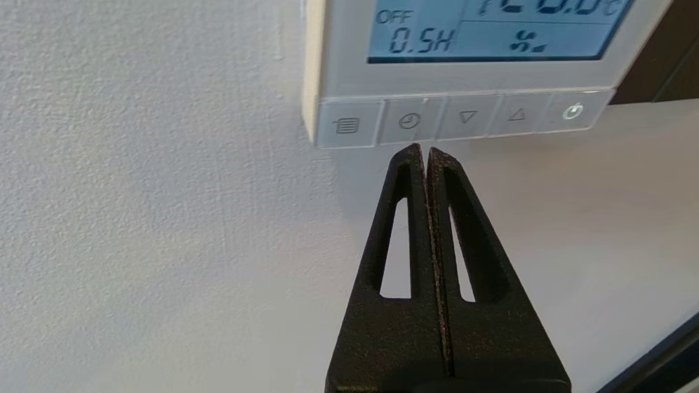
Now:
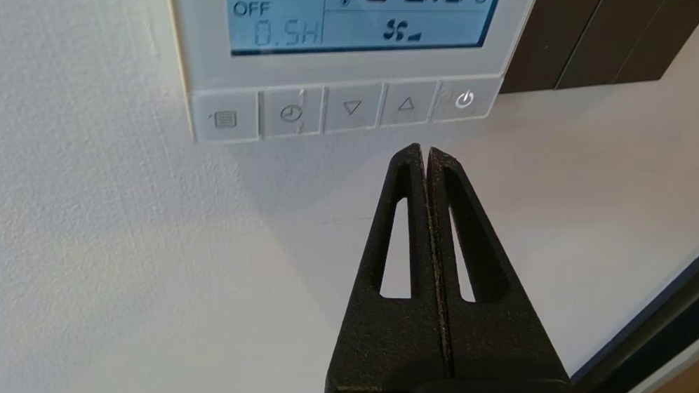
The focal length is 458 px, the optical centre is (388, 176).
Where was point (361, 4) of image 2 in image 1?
[496, 15]
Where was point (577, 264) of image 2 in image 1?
[631, 275]
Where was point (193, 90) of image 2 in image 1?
[324, 96]
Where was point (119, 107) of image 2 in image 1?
[237, 109]
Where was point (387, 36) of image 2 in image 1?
[513, 47]
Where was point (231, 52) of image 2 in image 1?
[367, 59]
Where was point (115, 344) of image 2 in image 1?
[189, 339]
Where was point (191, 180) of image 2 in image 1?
[288, 183]
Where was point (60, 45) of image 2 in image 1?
[194, 47]
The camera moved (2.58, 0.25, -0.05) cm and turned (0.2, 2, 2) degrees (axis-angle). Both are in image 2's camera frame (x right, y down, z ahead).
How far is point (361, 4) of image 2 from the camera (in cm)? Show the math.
In image 1: (496, 15)
Lens distortion: small
With the camera's turn undone = (496, 15) rotated by (-0.2, -2, -2) degrees = (474, 15)
Shift in x = 474 − 361 = 113 px
Pixels from centre = 474 − 388 = 86 px
Depth = (focal length × move right − pixels from centre × move ahead) ÷ shift = (458 × 2.58 − 86 × (-0.05)) ÷ 113 = (1181.64 − (-4.3)) ÷ 113 = 1185.94 ÷ 113 = 10.5 cm
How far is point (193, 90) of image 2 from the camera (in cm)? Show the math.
In image 1: (324, 96)
Lens distortion: small
With the camera's turn undone = (324, 96) rotated by (-0.2, -2, -2) degrees = (305, 100)
Shift in x = 305 − 193 = 112 px
Pixels from centre = 305 − 388 = -83 px
Depth = (focal length × move right − pixels from centre × move ahead) ÷ shift = (458 × 2.58 − (-83) × (-0.05)) ÷ 112 = (1181.64 − 4.15) ÷ 112 = 1177.49 ÷ 112 = 10.5 cm
